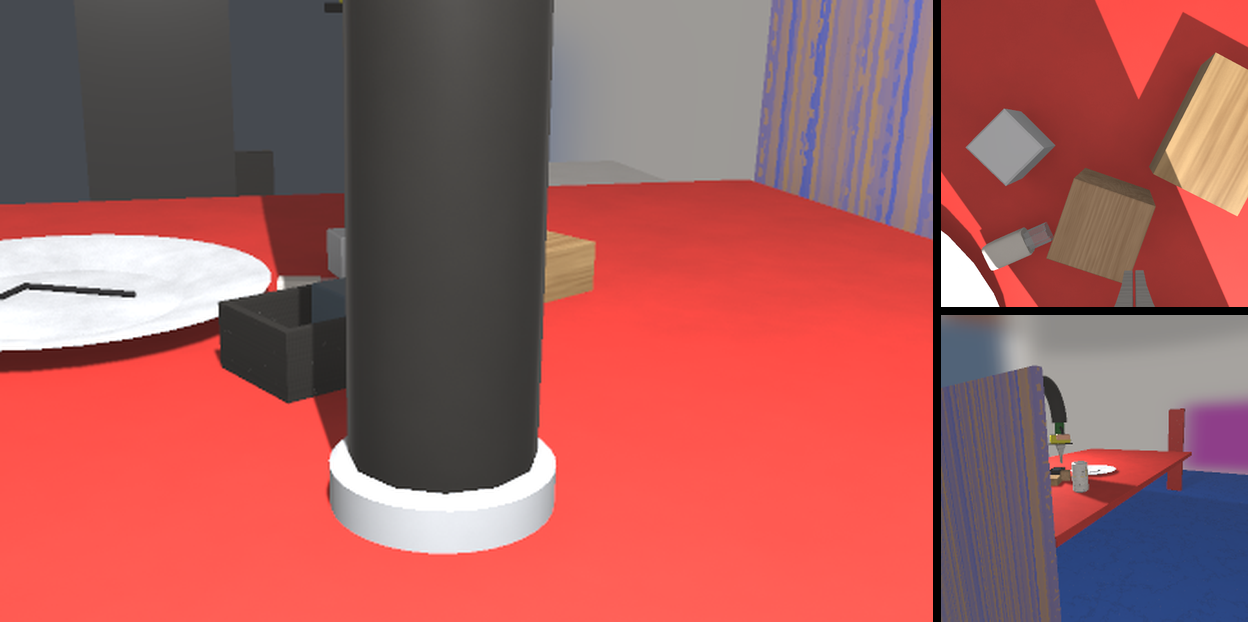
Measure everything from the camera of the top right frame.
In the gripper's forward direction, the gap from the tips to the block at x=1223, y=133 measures 5.2 cm.
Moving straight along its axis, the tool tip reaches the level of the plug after 7.1 cm.
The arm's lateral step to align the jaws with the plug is 7.4 cm left.
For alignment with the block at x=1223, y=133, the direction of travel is right.
